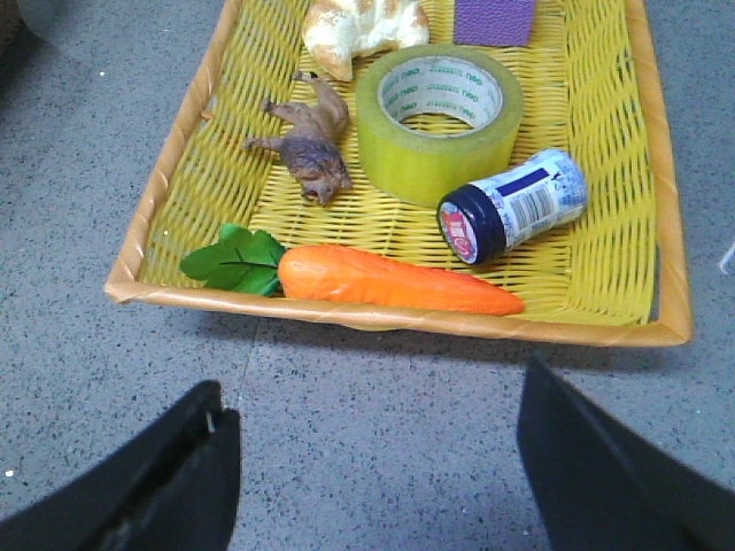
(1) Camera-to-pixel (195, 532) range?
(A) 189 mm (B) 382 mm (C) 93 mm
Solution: C
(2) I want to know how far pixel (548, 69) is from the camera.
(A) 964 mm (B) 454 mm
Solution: B
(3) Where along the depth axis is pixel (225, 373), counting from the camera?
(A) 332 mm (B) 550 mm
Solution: A
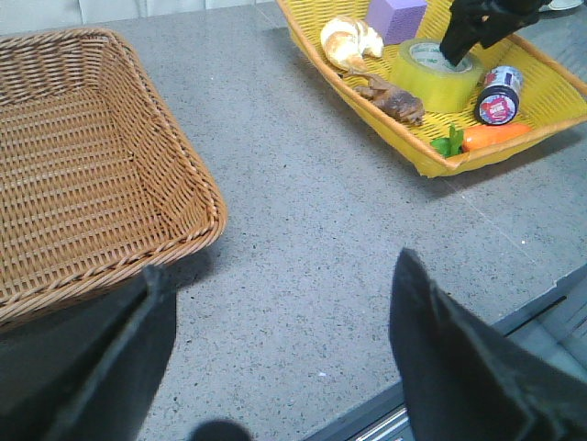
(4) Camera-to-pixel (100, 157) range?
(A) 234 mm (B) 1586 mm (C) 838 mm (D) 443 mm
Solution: D
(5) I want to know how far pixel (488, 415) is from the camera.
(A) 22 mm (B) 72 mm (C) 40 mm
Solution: B
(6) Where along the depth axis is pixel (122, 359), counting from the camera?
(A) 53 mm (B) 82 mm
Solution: B
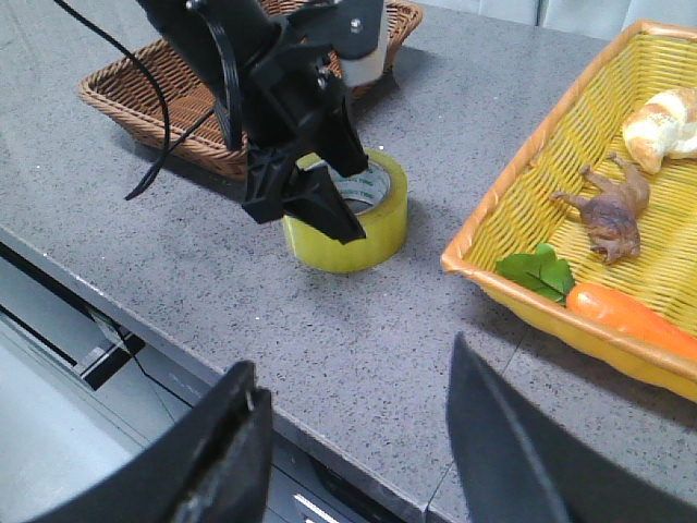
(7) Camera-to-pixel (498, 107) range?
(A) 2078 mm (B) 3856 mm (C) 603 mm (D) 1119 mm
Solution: C
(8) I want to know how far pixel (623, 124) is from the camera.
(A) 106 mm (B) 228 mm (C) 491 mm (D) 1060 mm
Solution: C
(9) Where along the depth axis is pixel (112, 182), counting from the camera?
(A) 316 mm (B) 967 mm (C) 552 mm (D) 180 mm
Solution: C
